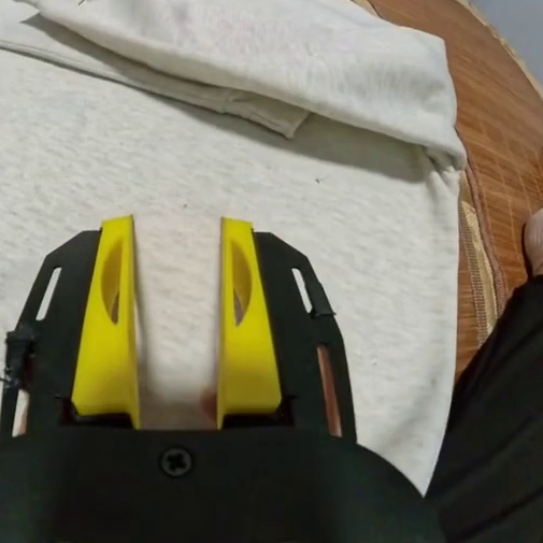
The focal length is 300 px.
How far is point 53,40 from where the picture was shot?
0.20 meters

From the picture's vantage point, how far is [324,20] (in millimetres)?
338

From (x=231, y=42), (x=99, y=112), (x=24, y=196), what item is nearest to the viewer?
(x=24, y=196)

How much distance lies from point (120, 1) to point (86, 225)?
32.4 centimetres

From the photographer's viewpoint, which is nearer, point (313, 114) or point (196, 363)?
point (196, 363)

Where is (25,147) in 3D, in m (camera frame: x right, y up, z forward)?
(-0.192, 0.098, 0.168)

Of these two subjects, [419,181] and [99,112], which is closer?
[99,112]

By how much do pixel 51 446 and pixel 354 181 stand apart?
26.2 centimetres

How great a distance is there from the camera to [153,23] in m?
0.24

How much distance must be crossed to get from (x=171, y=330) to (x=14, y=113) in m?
0.24

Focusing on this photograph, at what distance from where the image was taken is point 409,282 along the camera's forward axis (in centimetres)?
23.9

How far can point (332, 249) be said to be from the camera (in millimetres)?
224

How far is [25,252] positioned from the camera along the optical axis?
0.15 m

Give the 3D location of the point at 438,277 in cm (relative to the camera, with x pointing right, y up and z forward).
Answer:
(14.5, -0.9, 24.7)

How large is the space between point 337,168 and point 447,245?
124mm

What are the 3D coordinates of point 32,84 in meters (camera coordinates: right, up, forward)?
(-0.218, 0.180, 0.184)

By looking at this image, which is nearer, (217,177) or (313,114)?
(217,177)

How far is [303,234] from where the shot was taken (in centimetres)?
22.1

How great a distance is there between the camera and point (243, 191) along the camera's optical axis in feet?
0.71

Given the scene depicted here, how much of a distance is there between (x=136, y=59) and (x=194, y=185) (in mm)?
145

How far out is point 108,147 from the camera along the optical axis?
19.2cm

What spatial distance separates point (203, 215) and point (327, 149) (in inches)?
5.12

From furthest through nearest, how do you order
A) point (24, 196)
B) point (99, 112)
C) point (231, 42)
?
point (231, 42) → point (99, 112) → point (24, 196)
